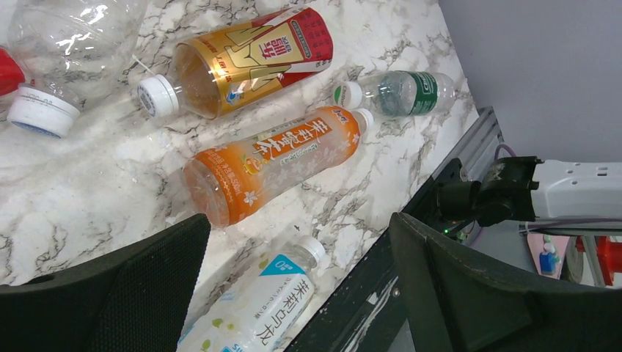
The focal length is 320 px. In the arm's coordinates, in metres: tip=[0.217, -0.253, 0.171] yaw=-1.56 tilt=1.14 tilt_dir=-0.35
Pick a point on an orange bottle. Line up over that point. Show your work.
Orange bottle: pixel (240, 172)
Going straight down, the gripper lands at: (188, 222)
Gap right in the image ≈ 0.017 m
Gap up in the image ≈ 0.037 m
Image right, in the arm's axes = (cos(yaw), sin(yaw)) = (cos(-1.56), sin(-1.56)) = (0.011, -1.000)
Image up, in the arm's axes = (-sin(yaw), cos(yaw)) = (1.000, 0.011)
Move = gap right × image right + gap up × image up = 0.017 × (0.011, -1.000) + 0.037 × (1.000, 0.011) = (0.037, -0.017) m
Target = tip + move = (0.217, -0.253) + (0.037, -0.017) = (0.254, -0.270) m
Distance to move = √(0.037² + (-0.017)²) = 0.041 m
Lined up to begin with (within 0.02 m)? 0.041 ≥ 0.02, so no
